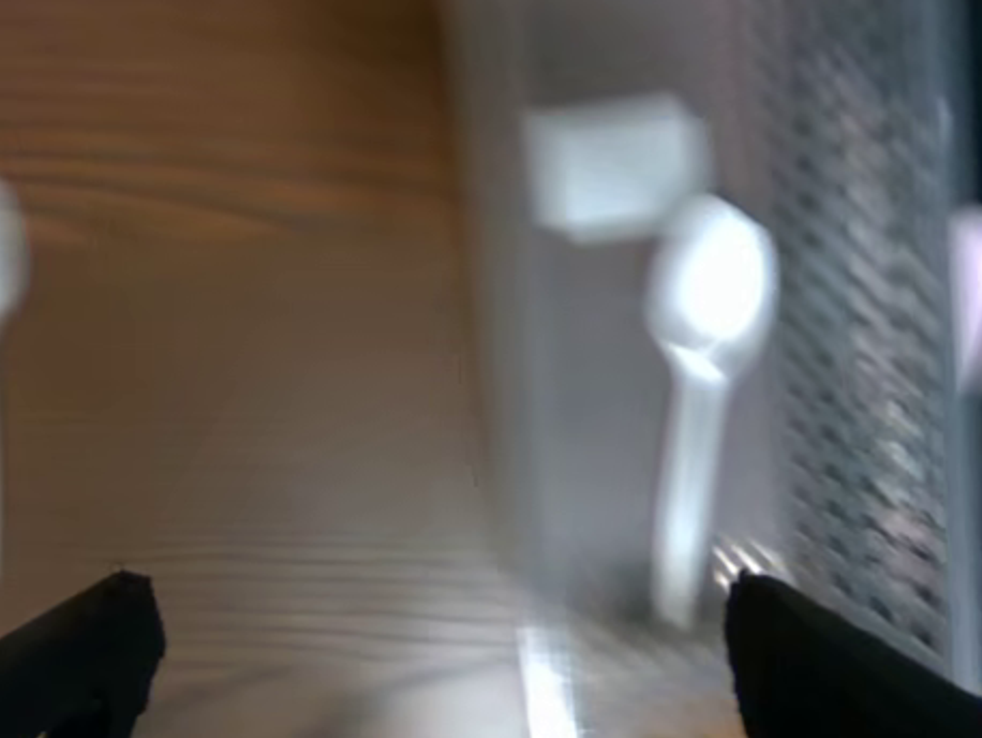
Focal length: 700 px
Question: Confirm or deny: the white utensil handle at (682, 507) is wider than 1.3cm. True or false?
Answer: true

